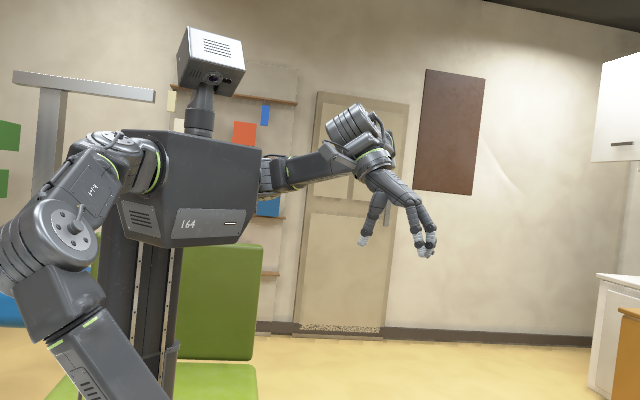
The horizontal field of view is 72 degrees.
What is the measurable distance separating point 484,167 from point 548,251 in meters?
1.082

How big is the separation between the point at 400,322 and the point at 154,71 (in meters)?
3.056

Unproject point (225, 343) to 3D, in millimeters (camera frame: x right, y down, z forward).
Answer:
(-416, 632, 1931)

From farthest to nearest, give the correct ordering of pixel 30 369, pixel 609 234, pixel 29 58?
pixel 609 234
pixel 29 58
pixel 30 369

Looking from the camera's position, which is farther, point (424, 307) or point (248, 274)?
point (424, 307)

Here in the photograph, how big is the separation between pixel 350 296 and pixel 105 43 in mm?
2903

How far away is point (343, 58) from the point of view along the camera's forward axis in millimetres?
3834

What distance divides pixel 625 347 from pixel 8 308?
3.159 m

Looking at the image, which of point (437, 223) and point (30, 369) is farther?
point (437, 223)

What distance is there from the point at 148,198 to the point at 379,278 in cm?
326.0

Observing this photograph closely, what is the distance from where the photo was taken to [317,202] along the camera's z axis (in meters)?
3.796

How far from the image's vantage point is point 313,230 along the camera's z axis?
378.7 centimetres

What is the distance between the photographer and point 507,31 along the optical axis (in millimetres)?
4107

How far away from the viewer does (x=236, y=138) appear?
3.486 m

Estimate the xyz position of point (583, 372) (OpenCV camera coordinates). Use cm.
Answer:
(225.0, 147.3, 374.5)

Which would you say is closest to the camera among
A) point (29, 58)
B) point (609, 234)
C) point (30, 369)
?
point (30, 369)

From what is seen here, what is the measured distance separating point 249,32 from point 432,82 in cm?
167.7

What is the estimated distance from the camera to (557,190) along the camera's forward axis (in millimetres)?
4291

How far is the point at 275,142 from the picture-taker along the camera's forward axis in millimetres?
3703

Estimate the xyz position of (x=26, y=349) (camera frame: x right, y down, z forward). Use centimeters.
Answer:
(-202.5, 103.2, 302.6)

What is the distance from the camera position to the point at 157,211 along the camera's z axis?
0.848 meters

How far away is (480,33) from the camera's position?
4.058 metres

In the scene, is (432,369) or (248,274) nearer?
(248,274)
